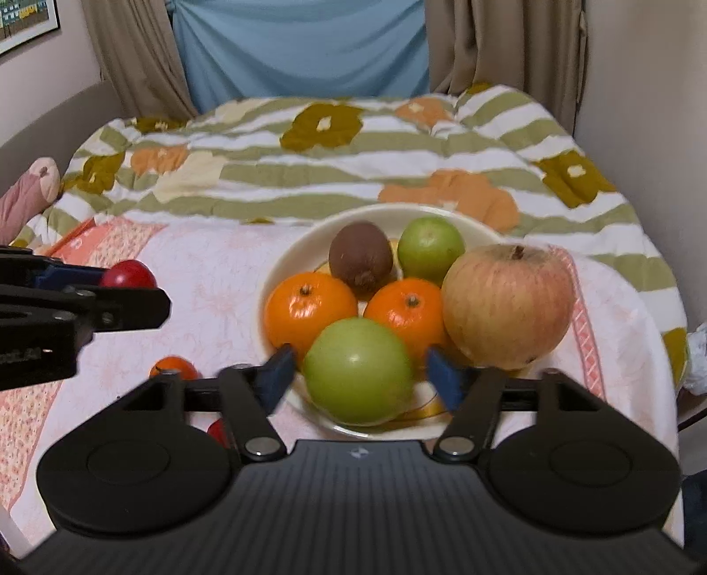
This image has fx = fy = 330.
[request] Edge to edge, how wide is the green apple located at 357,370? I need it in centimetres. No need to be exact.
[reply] Best guess: 5cm.
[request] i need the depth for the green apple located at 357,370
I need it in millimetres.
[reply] 127mm from the camera.
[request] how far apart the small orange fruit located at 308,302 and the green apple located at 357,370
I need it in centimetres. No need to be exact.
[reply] About 7cm apart.
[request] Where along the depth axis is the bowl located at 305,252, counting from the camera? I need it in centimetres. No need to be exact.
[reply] The depth is 26cm.
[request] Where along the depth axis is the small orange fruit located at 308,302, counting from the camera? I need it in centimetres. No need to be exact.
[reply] Depth: 19cm.
